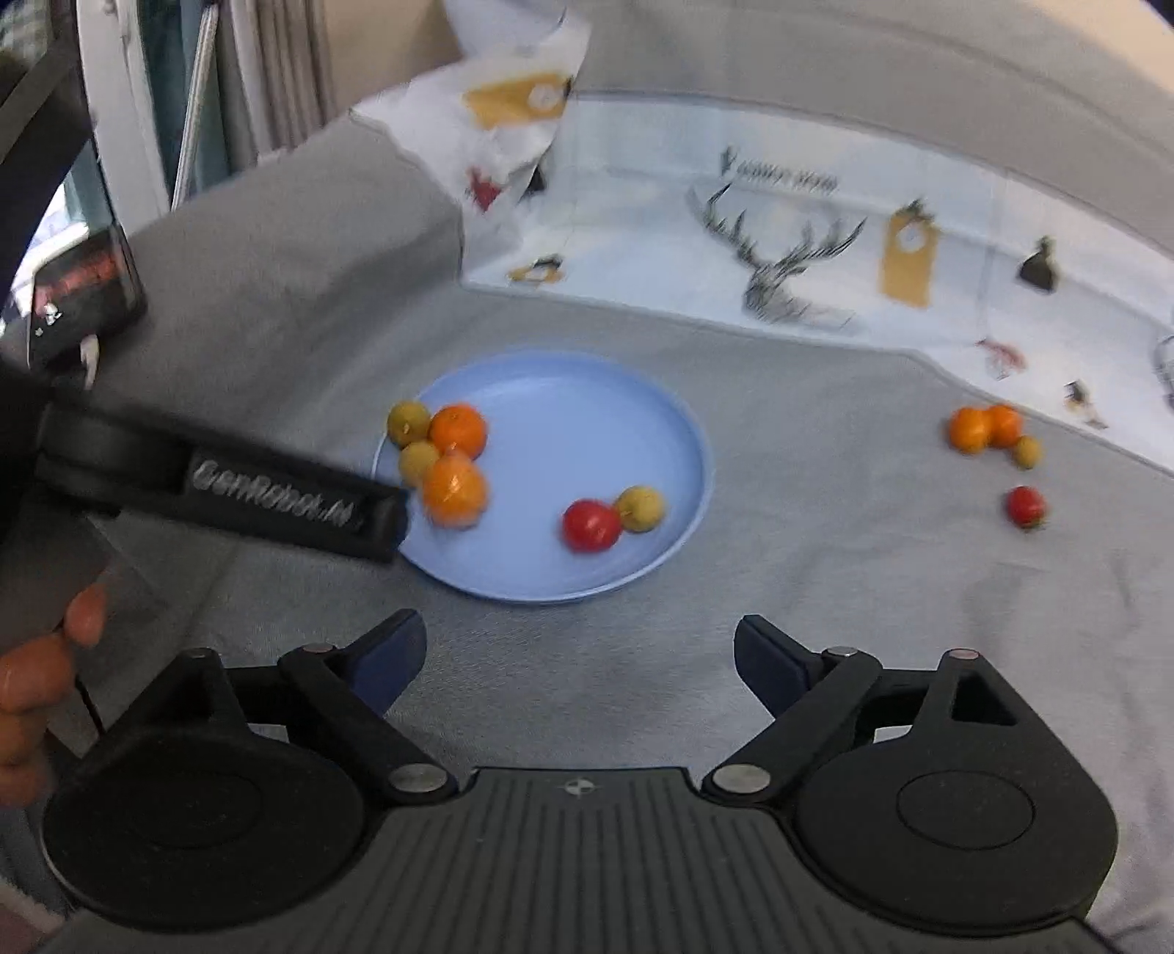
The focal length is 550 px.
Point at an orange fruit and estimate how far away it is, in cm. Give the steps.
Location: (458, 428)
Edges: (431, 424), (486, 434)
Size in the image = sqrt((486 - 431)^2 + (434 - 424)^2) = 56 px
True size: about 3.5 cm
Distance = focal length * true size / size in the image = 550 * 3.5 / 56 = 34.4 cm
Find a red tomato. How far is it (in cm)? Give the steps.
Location: (593, 528)
Edges: (562, 525), (621, 525)
Size in the image = 621 - 562 = 59 px
True size: about 3.1 cm
Distance = focal length * true size / size in the image = 550 * 3.1 / 59 = 28.9 cm
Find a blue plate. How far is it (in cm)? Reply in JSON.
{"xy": [577, 425], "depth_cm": 35.8}
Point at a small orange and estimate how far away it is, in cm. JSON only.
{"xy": [968, 425], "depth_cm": 34.8}
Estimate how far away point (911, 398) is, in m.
0.40
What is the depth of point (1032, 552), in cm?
29.1
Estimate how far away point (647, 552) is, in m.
0.29
